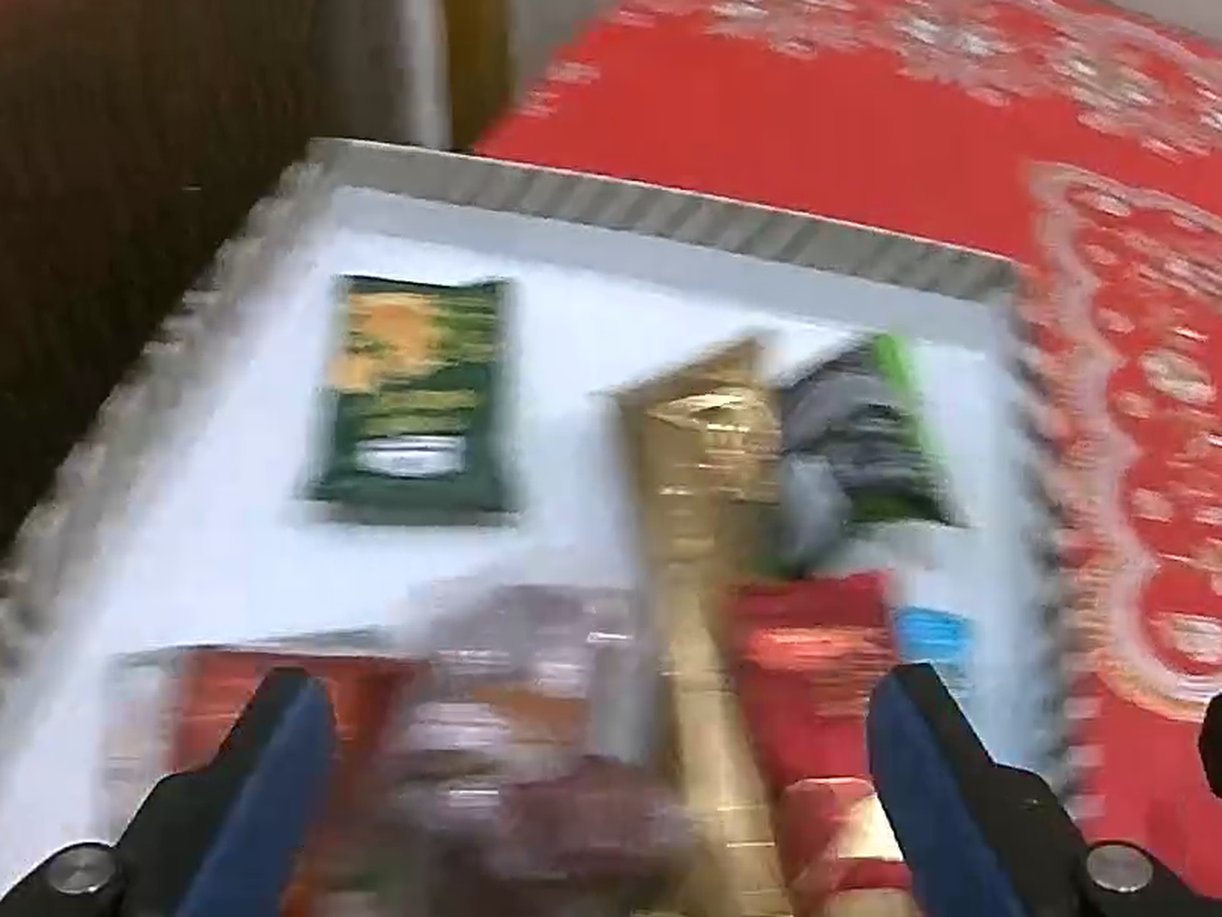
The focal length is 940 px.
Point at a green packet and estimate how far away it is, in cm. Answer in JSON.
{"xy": [415, 394], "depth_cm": 24.6}
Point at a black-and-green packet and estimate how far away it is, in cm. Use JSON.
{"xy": [864, 440], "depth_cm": 21.3}
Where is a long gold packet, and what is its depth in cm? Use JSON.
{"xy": [707, 619], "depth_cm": 17.9}
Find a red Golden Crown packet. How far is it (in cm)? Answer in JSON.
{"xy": [816, 773], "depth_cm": 15.8}
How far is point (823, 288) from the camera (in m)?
0.282
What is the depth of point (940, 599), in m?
0.223
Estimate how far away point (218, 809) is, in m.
0.082
